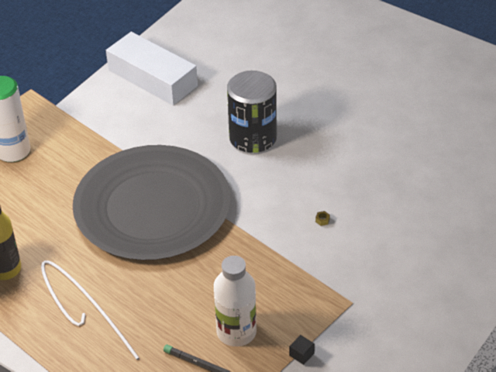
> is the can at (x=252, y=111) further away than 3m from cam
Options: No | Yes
No
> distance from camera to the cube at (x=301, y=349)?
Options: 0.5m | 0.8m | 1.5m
1.5m
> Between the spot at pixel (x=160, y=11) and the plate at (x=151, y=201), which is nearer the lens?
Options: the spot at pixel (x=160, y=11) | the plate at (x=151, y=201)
the plate at (x=151, y=201)
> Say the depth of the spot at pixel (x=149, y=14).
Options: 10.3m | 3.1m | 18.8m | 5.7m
3.1m
